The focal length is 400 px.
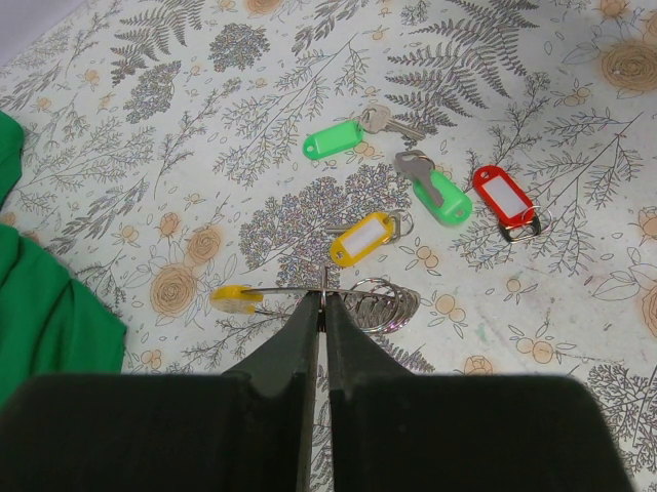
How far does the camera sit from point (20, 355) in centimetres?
26.9

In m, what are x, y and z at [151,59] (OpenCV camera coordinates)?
(-0.175, -0.187, 0.386)

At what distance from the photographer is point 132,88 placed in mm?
379

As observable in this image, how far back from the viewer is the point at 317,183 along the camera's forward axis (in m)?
0.299

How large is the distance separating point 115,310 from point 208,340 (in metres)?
0.086

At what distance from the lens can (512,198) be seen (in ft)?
0.845

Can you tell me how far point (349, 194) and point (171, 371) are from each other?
178mm

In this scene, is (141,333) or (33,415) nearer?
(33,415)

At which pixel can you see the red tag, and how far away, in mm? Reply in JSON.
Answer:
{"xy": [503, 193], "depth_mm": 260}

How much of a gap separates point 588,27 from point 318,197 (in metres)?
0.234

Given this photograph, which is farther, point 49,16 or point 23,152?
point 49,16

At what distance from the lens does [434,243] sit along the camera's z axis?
10.42 inches

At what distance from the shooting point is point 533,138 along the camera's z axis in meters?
0.272

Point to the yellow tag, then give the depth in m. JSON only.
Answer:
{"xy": [361, 238], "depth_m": 0.272}

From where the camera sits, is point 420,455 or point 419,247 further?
point 419,247

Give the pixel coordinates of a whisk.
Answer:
(382,303)

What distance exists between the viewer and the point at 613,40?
28.1 cm

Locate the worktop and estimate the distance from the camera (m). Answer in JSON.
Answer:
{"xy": [576, 338], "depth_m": 0.228}

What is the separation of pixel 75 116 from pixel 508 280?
1.355 ft

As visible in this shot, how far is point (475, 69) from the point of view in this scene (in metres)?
0.299

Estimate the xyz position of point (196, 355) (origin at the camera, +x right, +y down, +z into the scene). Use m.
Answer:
(-0.094, 0.073, 0.278)
